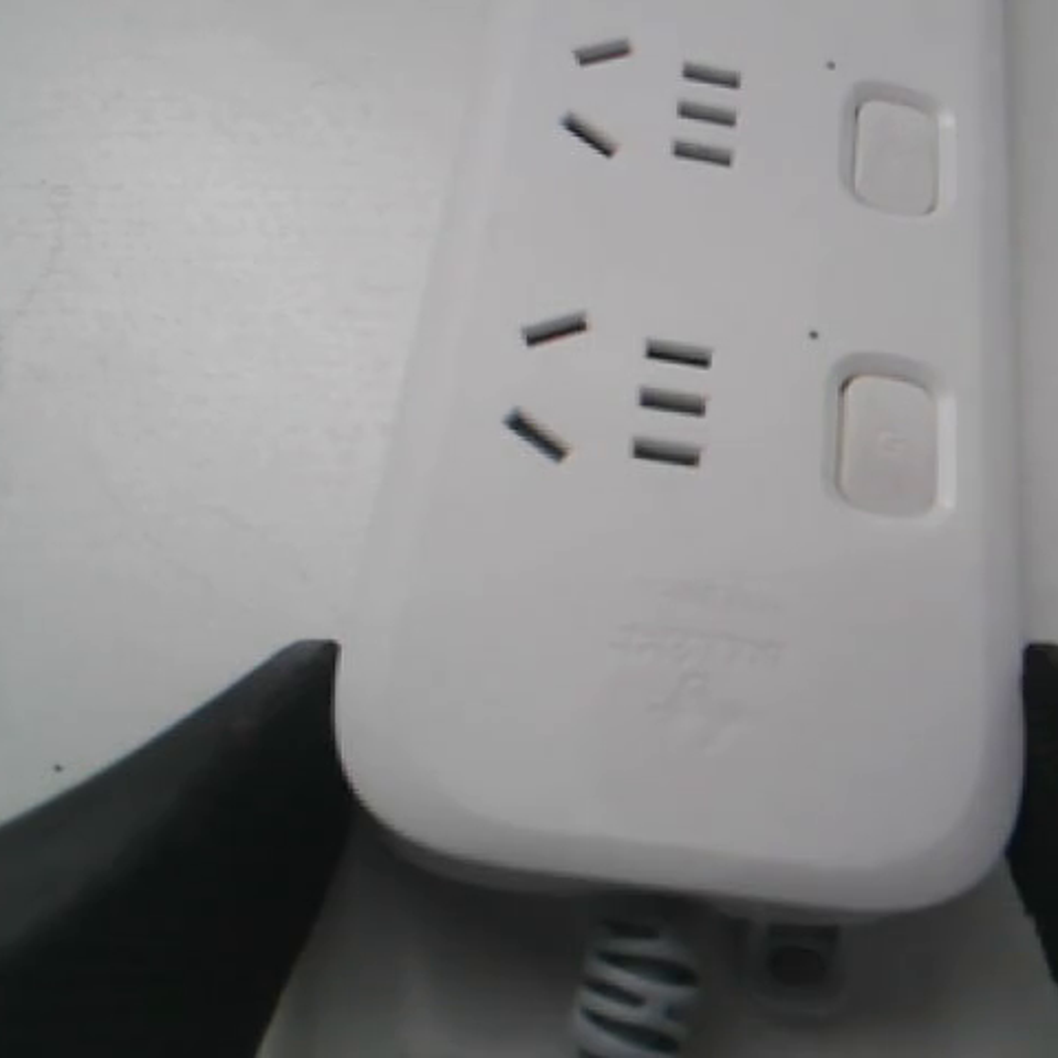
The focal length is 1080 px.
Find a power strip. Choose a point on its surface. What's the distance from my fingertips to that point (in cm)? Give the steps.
Where the fingertips would meet: at (687, 769), depth ≈ 12.0 cm
Power strip: at (684, 640), depth ≈ 9.8 cm
Forward = object depth − fingertip depth = 9.8 − 12.0 = -2.2 cm
Right of the fingertips ≈ -0.1 cm
Down from the fingertips ≈ -1.7 cm
Distance = √(forward² + right² + down²) = √((-2.2)² + (-0.1)² + (-1.7)²) = 2.8 cm
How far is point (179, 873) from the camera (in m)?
0.08
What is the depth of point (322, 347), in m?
0.14
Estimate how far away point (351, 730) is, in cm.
9.3
